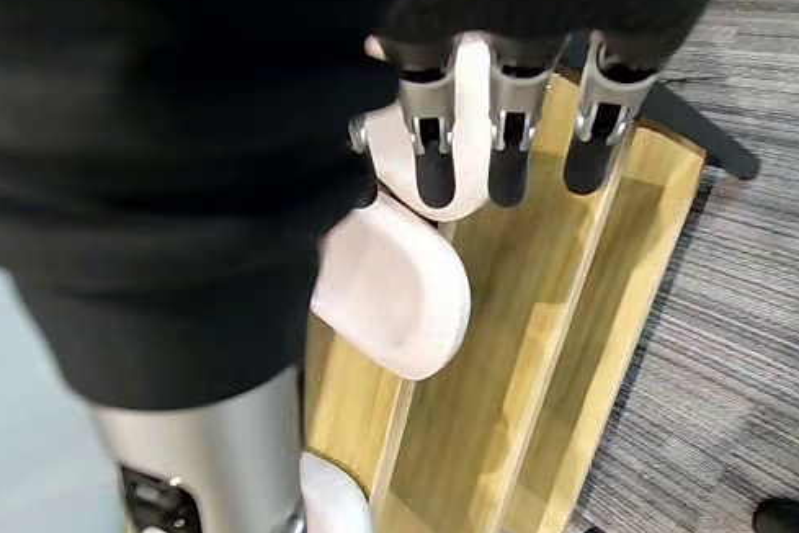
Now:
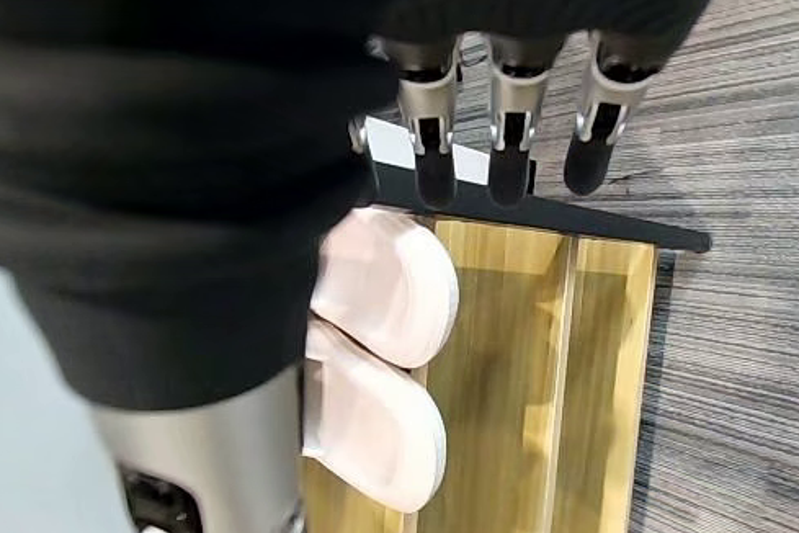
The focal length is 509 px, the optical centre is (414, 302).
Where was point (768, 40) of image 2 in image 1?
out of view
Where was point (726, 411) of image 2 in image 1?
[724, 348]
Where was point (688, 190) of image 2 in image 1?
[749, 107]
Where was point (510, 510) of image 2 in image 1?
[496, 404]
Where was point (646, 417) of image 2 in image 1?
[640, 342]
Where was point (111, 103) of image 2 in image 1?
on the gripper
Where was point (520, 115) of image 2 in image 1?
on the gripper
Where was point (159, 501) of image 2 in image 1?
on the gripper
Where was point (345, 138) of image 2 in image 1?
on the gripper
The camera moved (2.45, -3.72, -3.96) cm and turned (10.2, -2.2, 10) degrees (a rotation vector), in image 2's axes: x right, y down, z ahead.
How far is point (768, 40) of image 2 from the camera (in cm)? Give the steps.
In image 1: out of view, so can't triangulate
Depth by eye ≈ 54.9 cm
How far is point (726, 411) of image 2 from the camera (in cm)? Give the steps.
In image 1: (724, 348)
Lens distortion: small
Corrected for the turn = (724, 348) rotated by (-10.2, 2.2, -10) degrees = (771, 384)
Parallax in x = 771 - 726 = 45 px
Pixels from centre = 771 - 414 = 357 px
Depth = (focal length * move right - pixels from centre * move ahead) / parallax = (509 * 2.45 - 357 * (-3.96)) / 45 = (1247.05 - (-1413.72)) / 45 = 2660.77 / 45 = 59.1 cm
